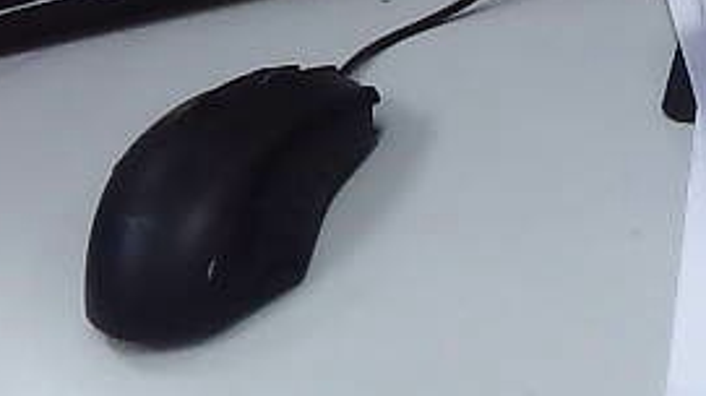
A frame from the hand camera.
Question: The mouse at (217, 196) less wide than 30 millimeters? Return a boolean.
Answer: false

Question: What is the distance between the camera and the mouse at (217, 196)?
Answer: 334 millimeters

